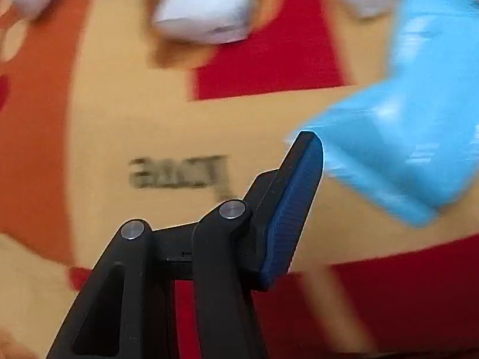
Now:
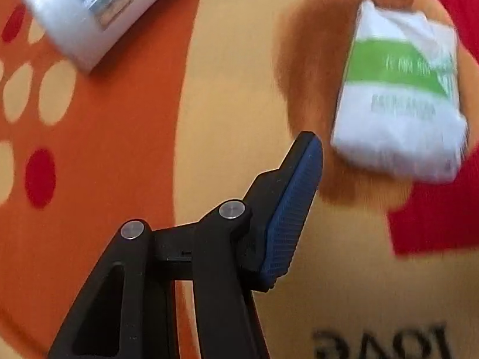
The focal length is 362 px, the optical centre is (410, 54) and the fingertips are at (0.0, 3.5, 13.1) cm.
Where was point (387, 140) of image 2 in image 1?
[184, 14]
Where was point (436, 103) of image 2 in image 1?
out of view
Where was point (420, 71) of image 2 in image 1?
out of view
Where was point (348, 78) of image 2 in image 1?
out of view
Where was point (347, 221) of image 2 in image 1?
[166, 77]
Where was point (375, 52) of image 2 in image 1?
out of view
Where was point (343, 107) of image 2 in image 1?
[164, 0]
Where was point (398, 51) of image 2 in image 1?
out of view
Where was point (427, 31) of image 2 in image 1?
out of view
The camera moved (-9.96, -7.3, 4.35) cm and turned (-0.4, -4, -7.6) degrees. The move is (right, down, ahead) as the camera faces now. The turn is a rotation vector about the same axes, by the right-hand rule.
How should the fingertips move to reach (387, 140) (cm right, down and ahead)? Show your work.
Same point in image 1: (184, 14)
Lens distortion: too large to triangulate
Estimated depth ≈ 13.7 cm
Right of the camera = (x − centre x) × depth / focal length = (387 − 410) × 13.7 / 362 = -0.9 cm
Down from the camera = (y − centre y) × depth / focal length = (140 − 54) × 13.7 / 362 = 3.3 cm
From the fingertips = (right, down, depth) − fingertips = (-0.9, 3.3, 13.7) − (0.0, 3.5, 13.1) = (-0.9, -0.2, 0.6) cm
Between the fingers? maybe
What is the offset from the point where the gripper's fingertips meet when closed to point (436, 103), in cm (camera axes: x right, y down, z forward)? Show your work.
Same point in image 1: out of view, so can't triangulate
Estimated depth ≈ 14.7 cm
Right of the camera = (x − centre x) × depth / focal length = (436 − 410) × 14.7 / 362 = 1.1 cm
Down from the camera = (y − centre y) × depth / focal length = (103 − 54) × 14.7 / 362 = 2.0 cm
From the fingertips = (right, down, depth) − fingertips = (1.1, 2.0, 14.7) − (0.0, 3.5, 13.1) = (1.1, -1.5, 1.6) cm
Between the fingers? no
